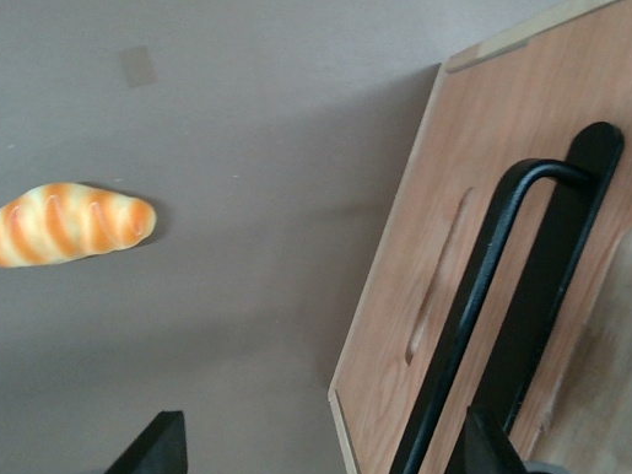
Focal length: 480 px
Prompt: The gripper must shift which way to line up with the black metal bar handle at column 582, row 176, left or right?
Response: Right

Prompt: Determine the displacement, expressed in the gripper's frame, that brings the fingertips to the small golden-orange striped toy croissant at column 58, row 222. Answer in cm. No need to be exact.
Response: Left by 22 cm, then up by 3 cm, then forward by 21 cm

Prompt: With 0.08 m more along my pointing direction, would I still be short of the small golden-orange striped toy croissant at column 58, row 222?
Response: Yep

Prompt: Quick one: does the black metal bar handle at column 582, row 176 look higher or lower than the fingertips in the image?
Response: Higher

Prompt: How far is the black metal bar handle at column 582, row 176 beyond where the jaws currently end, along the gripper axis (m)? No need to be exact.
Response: 0.03 m

